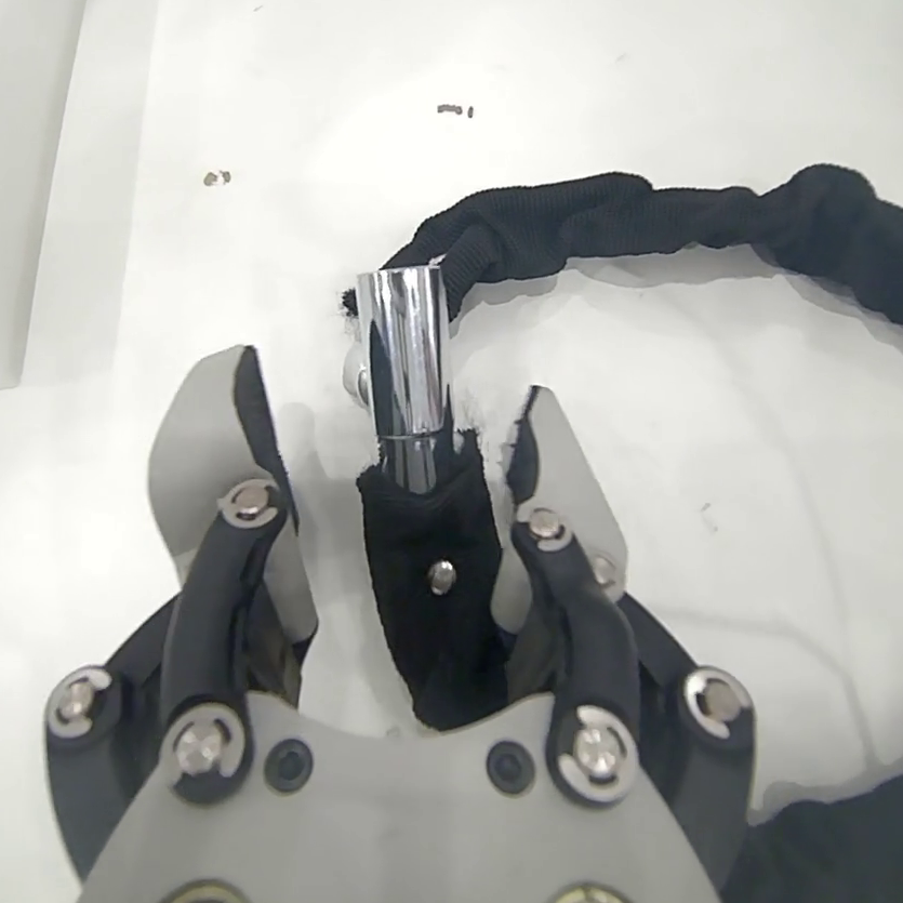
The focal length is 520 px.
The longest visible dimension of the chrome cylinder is five centimetres.
